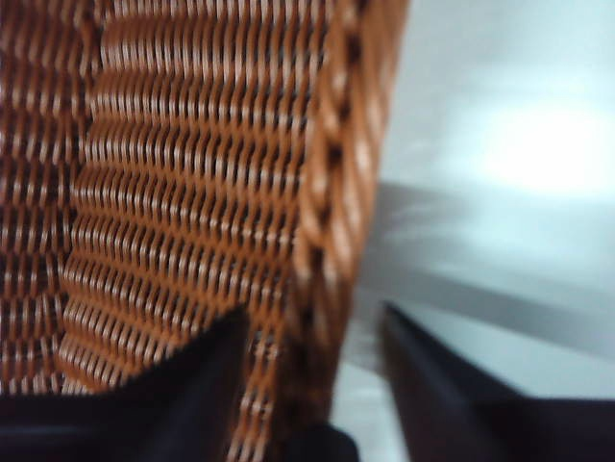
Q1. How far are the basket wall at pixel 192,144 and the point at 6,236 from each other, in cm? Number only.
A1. 10.4

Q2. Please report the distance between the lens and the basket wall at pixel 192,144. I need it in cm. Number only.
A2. 19.5

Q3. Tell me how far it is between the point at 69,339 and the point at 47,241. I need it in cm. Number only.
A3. 5.3

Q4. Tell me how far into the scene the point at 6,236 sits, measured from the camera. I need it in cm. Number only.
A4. 20.9

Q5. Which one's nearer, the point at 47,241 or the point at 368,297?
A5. point at 368,297

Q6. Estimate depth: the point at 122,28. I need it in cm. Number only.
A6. 20.9

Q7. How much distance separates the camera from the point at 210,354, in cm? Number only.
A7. 9.5

